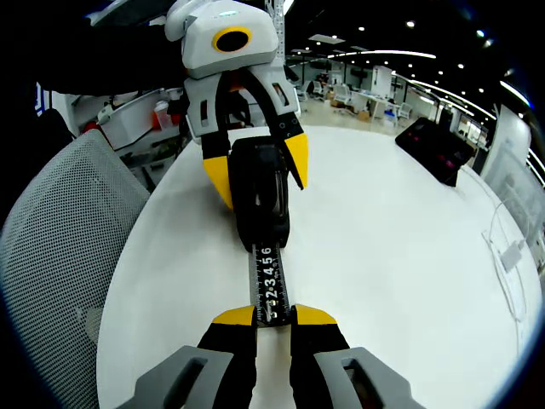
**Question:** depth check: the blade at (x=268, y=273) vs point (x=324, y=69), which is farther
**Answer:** point (x=324, y=69)

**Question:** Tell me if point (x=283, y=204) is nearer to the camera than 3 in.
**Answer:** no

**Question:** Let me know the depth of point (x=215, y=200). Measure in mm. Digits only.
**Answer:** 223

